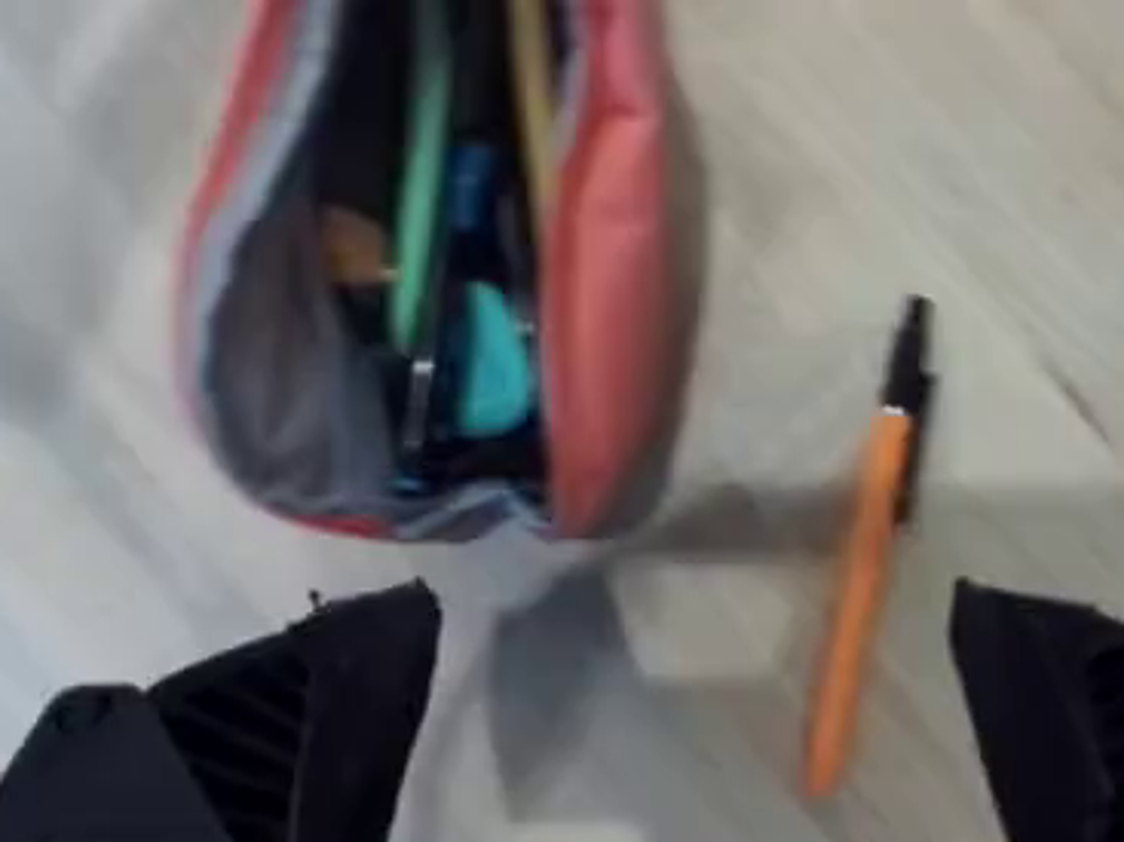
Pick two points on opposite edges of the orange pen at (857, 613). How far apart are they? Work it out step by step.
Real size ≈ 14.4 cm
Endpoints: (819, 792), (926, 301)
Apparent size = √((926 - 819)² + (792 - 301)²) = 503 px
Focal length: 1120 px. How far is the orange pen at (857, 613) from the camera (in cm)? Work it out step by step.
Depth = focal length × real size / apparent size = 1120 × 14.4 / 503 = 32.1 cm
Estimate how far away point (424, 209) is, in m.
0.295
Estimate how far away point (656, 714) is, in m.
0.333
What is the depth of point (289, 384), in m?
0.263
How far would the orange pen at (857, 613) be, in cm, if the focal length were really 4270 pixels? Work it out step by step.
Depth = focal length × real size / apparent size = 4270 × 14.4 / 503 = 122.2 cm
